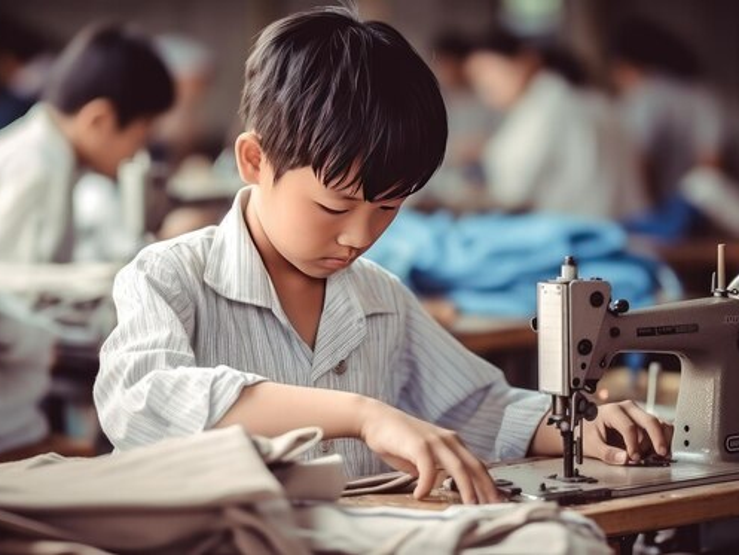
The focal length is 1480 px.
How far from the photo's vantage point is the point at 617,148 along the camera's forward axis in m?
7.43

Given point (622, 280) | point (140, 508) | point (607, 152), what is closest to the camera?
point (140, 508)

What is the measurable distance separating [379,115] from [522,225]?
7.46 ft

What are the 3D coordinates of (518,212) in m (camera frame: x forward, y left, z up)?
(5.04, -0.51, 0.22)

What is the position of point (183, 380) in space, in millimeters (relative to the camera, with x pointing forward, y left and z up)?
(1643, 207, -114)

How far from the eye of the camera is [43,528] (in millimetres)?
1360

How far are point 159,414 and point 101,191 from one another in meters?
4.11

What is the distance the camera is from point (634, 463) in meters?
1.92

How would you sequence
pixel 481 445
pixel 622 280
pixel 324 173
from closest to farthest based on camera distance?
1. pixel 324 173
2. pixel 481 445
3. pixel 622 280

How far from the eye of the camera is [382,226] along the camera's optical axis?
6.06ft

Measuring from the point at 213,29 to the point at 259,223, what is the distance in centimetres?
1061

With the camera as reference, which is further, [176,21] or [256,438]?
[176,21]

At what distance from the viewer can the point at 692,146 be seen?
8.33 meters

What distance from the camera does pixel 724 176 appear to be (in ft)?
26.6

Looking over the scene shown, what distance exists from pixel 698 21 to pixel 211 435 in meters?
10.5

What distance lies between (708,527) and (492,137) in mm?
6862

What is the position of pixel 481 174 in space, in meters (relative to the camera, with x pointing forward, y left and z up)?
(8.66, -0.65, 0.60)

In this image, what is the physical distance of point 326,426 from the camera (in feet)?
5.38

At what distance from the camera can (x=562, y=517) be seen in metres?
1.47

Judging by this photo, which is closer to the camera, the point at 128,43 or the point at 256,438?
the point at 256,438

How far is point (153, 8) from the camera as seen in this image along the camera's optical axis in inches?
478

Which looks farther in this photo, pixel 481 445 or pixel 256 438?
pixel 481 445

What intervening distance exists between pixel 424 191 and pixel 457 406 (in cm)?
493
